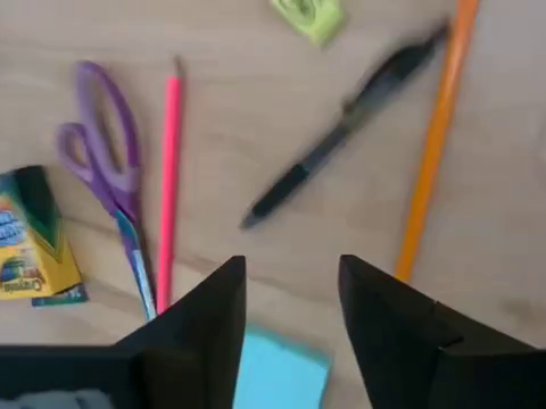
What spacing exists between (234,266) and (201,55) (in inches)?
6.07

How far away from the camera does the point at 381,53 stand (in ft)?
0.573

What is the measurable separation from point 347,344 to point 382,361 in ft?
0.486

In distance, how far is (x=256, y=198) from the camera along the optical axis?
216 millimetres

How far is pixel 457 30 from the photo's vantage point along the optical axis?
159 mm

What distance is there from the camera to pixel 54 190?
28.0 cm

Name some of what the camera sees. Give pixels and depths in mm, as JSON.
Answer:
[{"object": "black pen", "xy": [340, 125], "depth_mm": 188}]

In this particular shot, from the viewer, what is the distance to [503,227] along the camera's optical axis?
0.567 feet

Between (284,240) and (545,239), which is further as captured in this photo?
(284,240)

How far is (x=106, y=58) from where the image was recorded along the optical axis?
23.3 centimetres

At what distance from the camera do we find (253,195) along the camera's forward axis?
217mm

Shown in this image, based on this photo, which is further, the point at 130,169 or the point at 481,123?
the point at 130,169

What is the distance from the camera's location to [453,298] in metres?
0.188

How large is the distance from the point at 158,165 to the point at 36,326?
0.224m

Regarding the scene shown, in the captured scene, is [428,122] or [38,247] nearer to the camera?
[428,122]

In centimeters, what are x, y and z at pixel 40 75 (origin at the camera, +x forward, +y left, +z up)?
(25.8, 16.9, 9.4)

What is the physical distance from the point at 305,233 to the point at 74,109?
18.5 centimetres

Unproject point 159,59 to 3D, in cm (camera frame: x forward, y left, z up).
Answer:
(21.9, 6.9, 8.8)
